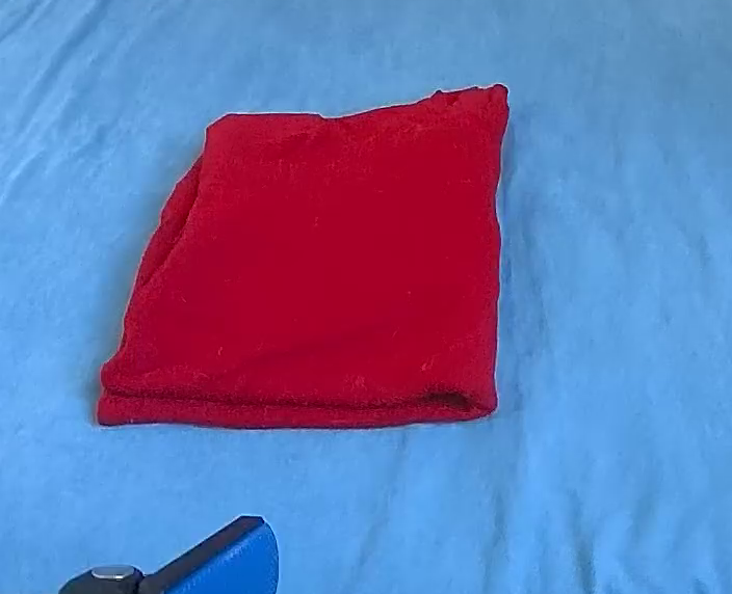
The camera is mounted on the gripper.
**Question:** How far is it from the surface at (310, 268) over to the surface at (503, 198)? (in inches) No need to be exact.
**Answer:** about 5 in

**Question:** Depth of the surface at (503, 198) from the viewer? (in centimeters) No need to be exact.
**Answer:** about 50 cm

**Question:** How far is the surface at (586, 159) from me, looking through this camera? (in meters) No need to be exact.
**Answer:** about 0.52 m

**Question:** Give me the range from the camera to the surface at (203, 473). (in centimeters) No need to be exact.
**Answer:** about 40 cm

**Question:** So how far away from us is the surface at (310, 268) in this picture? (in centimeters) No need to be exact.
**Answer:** about 47 cm

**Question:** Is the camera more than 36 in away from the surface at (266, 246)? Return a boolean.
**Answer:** false

